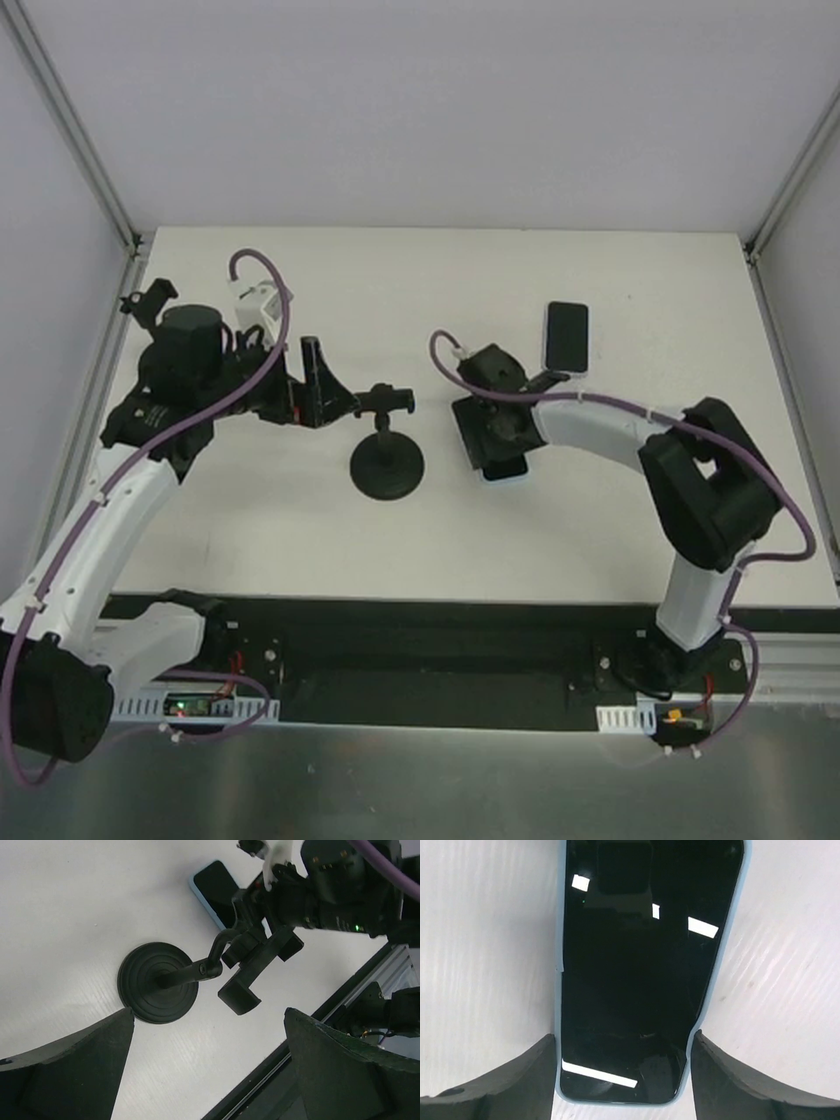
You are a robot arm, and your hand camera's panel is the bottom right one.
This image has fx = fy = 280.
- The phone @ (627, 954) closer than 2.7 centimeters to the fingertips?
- No
